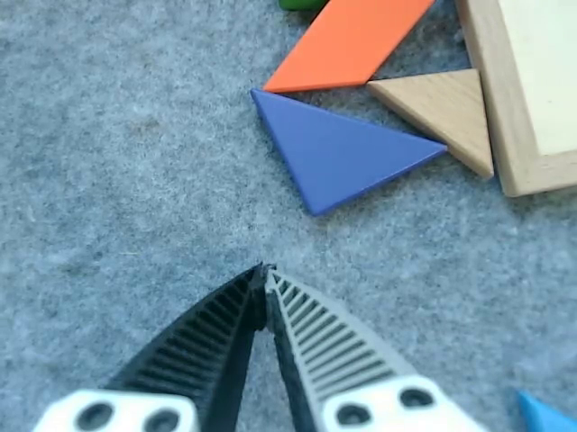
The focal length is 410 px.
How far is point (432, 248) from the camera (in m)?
0.130
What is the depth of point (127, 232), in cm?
14.1
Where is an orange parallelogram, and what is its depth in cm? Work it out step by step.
Location: (356, 40)
Endpoints: (315, 17), (378, 68)
Size in pixels = √((378 - 315)² + (68 - 17)²) = 81 px
True size ≈ 2.5 cm
Distance from the camera = focal length × true size / size in pixels = 410 × 2.5 / 81 = 12.7 cm
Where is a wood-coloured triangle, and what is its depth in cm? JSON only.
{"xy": [442, 108], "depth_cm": 12.5}
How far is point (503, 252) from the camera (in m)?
0.127
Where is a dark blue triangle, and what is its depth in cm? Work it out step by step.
Location: (347, 153)
Endpoints: (320, 214), (349, 117)
Size in pixels = √((349 - 320)² + (214 - 117)²) = 101 px
True size ≈ 3.1 cm
Distance from the camera = focal length × true size / size in pixels = 410 × 3.1 / 101 = 12.6 cm
